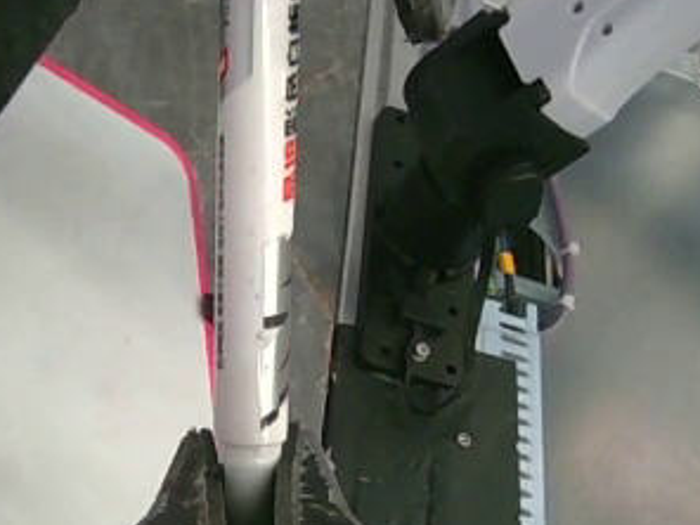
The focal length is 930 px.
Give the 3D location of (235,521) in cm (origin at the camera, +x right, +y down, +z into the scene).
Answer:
(-1.5, 3.4, 12.0)

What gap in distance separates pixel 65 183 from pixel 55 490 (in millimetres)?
146

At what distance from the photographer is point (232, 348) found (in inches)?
4.73

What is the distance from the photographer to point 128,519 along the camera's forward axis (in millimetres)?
360

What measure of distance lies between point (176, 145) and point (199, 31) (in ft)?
0.450

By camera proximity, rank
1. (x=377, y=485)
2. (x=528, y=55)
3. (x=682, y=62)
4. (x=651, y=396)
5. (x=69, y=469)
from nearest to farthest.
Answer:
(x=69, y=469) < (x=528, y=55) < (x=377, y=485) < (x=651, y=396) < (x=682, y=62)

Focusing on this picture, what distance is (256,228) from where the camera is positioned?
119 mm

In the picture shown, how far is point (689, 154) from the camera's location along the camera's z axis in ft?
2.447

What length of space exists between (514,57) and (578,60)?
0.031 m

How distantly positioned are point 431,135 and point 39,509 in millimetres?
270

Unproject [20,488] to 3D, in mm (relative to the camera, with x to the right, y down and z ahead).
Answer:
(-118, 81, 319)

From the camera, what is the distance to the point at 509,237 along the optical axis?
62.2cm

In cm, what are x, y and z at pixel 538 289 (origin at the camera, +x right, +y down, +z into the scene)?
(11.7, 1.8, 59.7)

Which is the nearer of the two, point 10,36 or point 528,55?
point 10,36

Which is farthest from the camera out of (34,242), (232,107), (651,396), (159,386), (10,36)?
(651,396)

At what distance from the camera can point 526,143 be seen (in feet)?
1.501

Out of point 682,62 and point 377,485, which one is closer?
point 377,485

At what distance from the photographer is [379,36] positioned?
68.5 cm

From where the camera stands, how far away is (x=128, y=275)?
0.425m

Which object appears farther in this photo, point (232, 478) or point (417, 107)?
point (417, 107)

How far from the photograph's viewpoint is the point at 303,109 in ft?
2.017

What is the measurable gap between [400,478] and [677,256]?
0.299 meters

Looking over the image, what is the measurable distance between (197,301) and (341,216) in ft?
0.462
